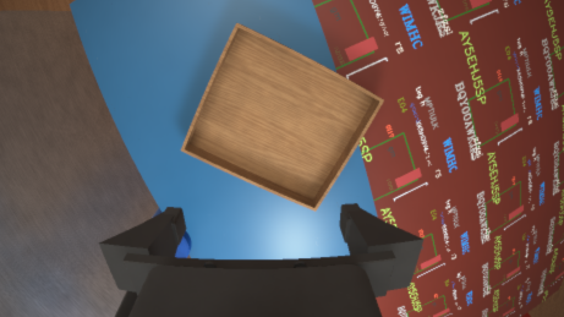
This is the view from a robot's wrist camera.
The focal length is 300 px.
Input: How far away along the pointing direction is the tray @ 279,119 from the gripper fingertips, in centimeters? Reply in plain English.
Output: Approx. 26.9 cm.
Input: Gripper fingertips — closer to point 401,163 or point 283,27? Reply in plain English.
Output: That would be point 283,27.
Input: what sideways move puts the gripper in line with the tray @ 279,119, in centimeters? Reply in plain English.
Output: That's 1.4 cm to the right.
